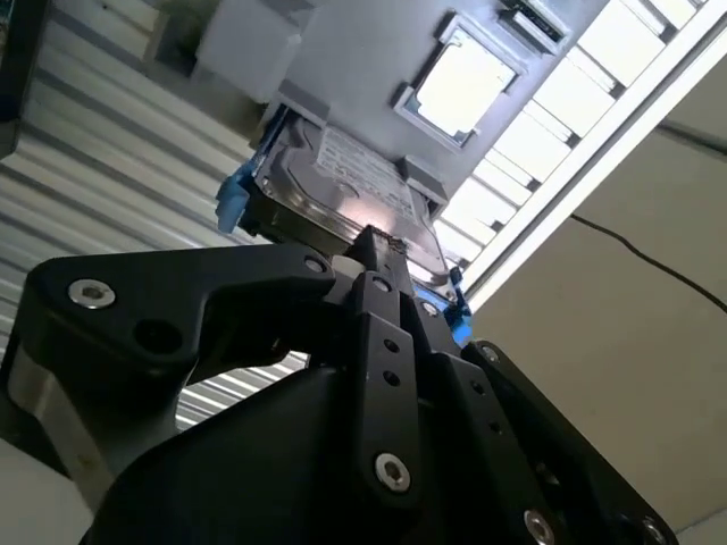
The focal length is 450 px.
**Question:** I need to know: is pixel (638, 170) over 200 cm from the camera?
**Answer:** No.

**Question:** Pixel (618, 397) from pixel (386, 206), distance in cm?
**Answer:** 180 cm.

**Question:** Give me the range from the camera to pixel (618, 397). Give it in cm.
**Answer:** 166 cm.

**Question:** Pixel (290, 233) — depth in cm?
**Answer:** 17 cm.

